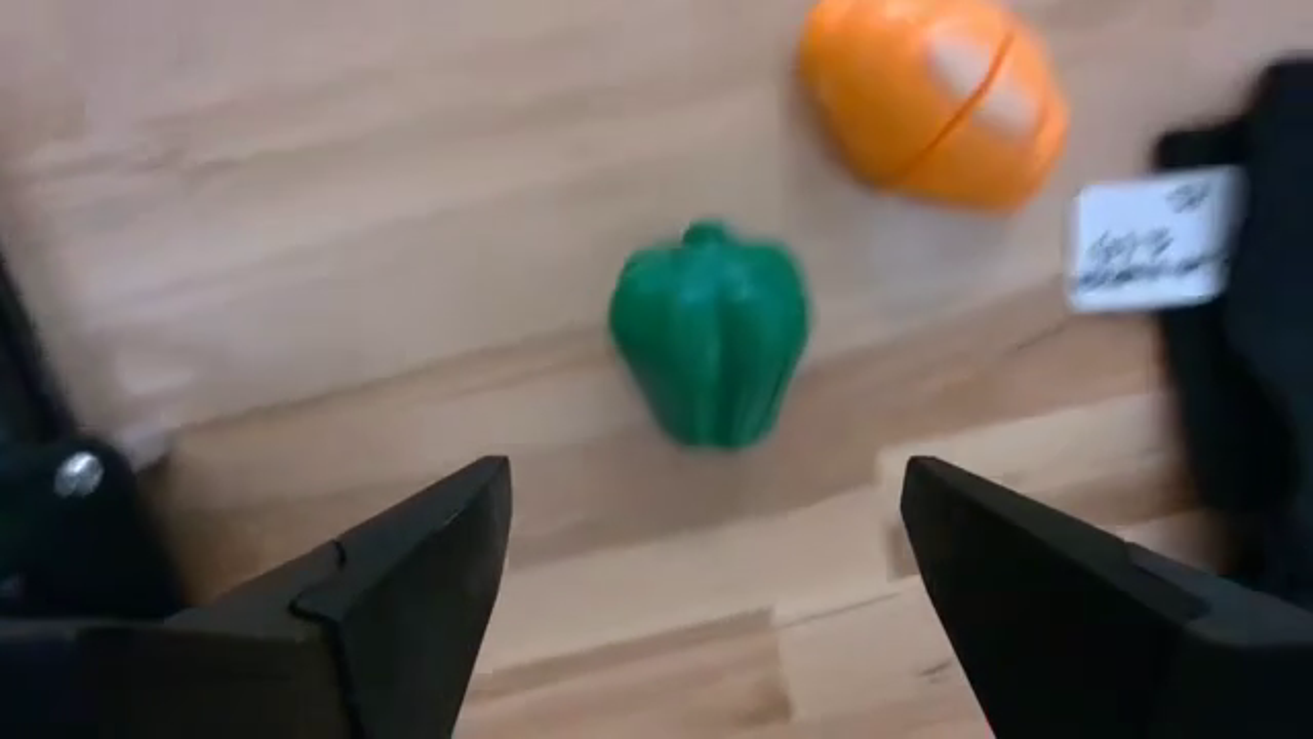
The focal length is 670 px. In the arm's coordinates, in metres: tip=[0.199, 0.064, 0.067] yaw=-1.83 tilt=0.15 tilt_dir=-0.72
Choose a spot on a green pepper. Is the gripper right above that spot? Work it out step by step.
Green pepper: pixel (710, 354)
Spot straight below the gripper: (688, 411)
Error right in the picture ≈ 0.004 m
Error up in the picture ≈ 0.015 m
Picture right, in the arm's axes = (cos(yaw), sin(yaw)) = (cos(-1.83), sin(-1.83)) = (-0.256, -0.967)
Picture up, in the arm's axes = (-sin(yaw), cos(yaw)) = (0.967, -0.256)
Move = error right · picture right + error up · picture up = 0.004 · (-0.256, -0.967) + 0.015 · (0.967, -0.256) = (0.013, -0.008) m
New position = tip + move = (0.199, 0.064) + (0.013, -0.008) = (0.212, 0.056) m
Distance to move = √(0.013² + (-0.008)²) = 0.015 m
Lined up (within 0.02 m)? 0.015 < 0.02, so yes
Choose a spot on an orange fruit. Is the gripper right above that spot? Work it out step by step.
Orange fruit: pixel (934, 97)
Spot straight below the gripper: (688, 411)
Error right in the picture ≈ 0.057 m
Error up in the picture ≈ 0.071 m
Picture right, in the arm's axes = (cos(yaw), sin(yaw)) = (cos(-1.83), sin(-1.83)) = (-0.256, -0.967)
Picture up, in the arm's axes = (-sin(yaw), cos(yaw)) = (0.967, -0.256)
Move = error right · picture right + error up · picture up = 0.057 · (-0.256, -0.967) + 0.071 · (0.967, -0.256) = (0.054, -0.073) m
New position = tip + move = (0.199, 0.064) + (0.054, -0.073) = (0.253, -0.009) m
Distance to move = √(0.054² + (-0.073)²) = 0.091 m
Lined up (within 0.02 m)? 0.091 ≥ 0.02, so no
